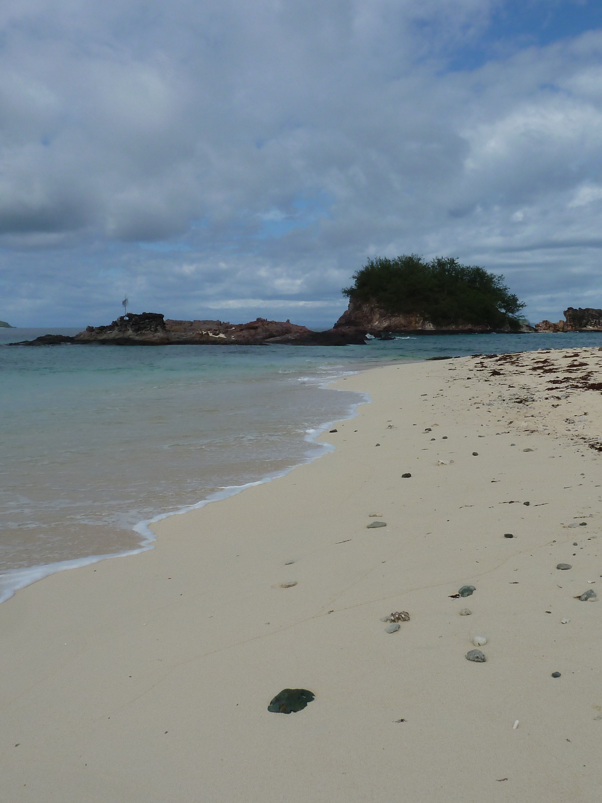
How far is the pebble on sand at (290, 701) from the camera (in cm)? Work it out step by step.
Opposite edges: (270, 700), (313, 700)
Real size: about 18.6 cm
Size in pixels = 313 - 270 = 43 px
Focal length: about 580 px
Distance = focal length * real size / size in pixels = 580 * 18.6 / 43 = 250.9 cm
